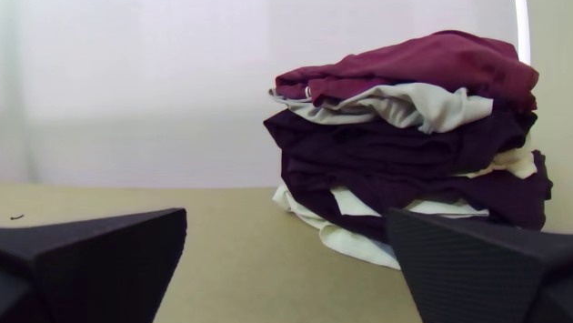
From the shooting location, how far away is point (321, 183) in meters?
0.37

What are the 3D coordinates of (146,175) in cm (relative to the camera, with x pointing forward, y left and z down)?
(68.4, 32.7, 3.6)

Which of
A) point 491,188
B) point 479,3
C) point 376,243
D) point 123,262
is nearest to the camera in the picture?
point 123,262

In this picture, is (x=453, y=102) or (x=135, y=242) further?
(x=453, y=102)

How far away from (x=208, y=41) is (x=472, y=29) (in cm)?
57.9

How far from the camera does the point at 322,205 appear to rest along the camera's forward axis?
37.7 centimetres

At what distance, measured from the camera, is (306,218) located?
41.9cm

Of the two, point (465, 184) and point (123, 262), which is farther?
point (465, 184)

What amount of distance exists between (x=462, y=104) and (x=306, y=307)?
232mm

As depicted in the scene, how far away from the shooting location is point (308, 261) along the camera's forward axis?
1.119 feet

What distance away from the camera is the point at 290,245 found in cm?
37.7

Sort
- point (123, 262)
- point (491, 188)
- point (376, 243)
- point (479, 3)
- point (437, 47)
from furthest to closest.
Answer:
point (479, 3) > point (376, 243) > point (437, 47) > point (491, 188) > point (123, 262)

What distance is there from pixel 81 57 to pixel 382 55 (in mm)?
686

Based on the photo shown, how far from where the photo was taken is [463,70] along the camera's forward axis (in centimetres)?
25.1

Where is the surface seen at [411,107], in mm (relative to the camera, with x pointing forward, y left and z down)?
(288, -123, -52)

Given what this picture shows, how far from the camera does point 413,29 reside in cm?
57.3

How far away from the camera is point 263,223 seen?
43.8 centimetres

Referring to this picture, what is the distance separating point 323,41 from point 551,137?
0.60 metres

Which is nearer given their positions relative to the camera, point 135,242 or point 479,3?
point 135,242

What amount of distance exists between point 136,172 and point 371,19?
626 mm

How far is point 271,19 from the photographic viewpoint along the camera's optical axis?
58.1 cm

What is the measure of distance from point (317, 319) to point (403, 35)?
560 millimetres

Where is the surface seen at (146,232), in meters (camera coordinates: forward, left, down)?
(0.076, 0.037, 0.019)
